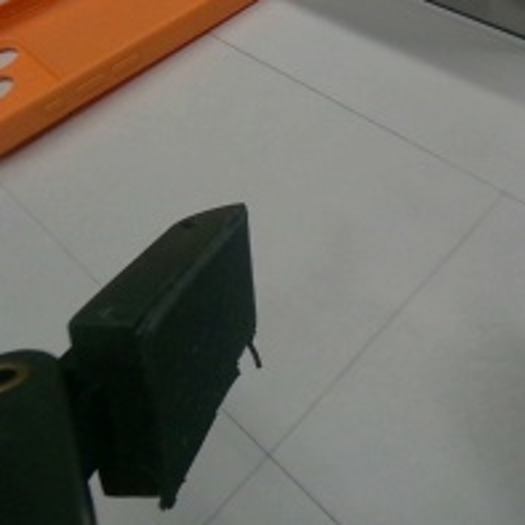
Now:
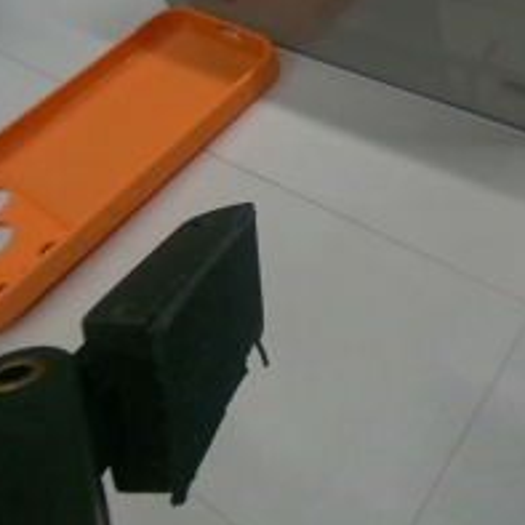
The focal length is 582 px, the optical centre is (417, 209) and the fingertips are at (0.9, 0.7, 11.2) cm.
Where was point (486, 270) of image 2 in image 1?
[465, 158]
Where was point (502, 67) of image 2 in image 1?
out of view
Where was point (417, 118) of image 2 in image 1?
[422, 22]
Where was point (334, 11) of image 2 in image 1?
out of view
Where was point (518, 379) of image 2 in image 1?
[478, 254]
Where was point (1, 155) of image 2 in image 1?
[15, 20]
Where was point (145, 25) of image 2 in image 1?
out of view
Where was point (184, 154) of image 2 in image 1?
[189, 34]
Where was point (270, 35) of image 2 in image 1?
out of view
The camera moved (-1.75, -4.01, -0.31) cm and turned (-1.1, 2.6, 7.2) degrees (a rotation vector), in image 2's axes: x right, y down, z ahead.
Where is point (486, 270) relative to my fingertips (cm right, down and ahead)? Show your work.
Same point in image 1: (465, 158)
Lens distortion: small
Without the rotation = (465, 158) rotated by (1.1, -2.6, -7.2) degrees = (431, 143)
Parallax in y = 143 - 270 = -127 px
Pixels from centre = 143 - 209 = -66 px
Depth = (focal length × move down - pixels from centre × move ahead) / parallax = (582 × (-4.01) - (-66) × (-0.31)) / (-127) = (-2333.82 - 20.46) / (-127) = -2354.28 / (-127) = 18.5 cm
Right of the camera = (x - centre x) × depth / focal length = (486 - 417) × 18.5 / 582 = 2.2 cm
Down from the camera = (y - centre y) × depth / focal length = (270 - 209) × 18.5 / 582 = 1.9 cm
From the fingertips = (right, down, depth) - fingertips = (2.2, 1.9, 18.5) - (0.9, 0.7, 11.2) = (1.3, 1.2, 7.3) cm
Would the fingertips close on that exact spot? no
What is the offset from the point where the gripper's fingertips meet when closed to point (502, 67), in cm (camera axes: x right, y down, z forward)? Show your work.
Same point in image 1: out of view, so can't triangulate
Depth ≈ 19.2 cm
Right of the camera = (x - centre x) × depth / focal length = (502 - 417) × 19.2 / 582 = 2.8 cm
Down from the camera = (y - centre y) × depth / focal length = (67 - 209) × 19.2 / 582 = -4.7 cm
From the fingertips = (right, down, depth) - fingertips = (2.8, -4.7, 19.2) - (0.9, 0.7, 11.2) = (1.9, -5.4, 8.0) cm
Would the fingertips close on that exact spot? no
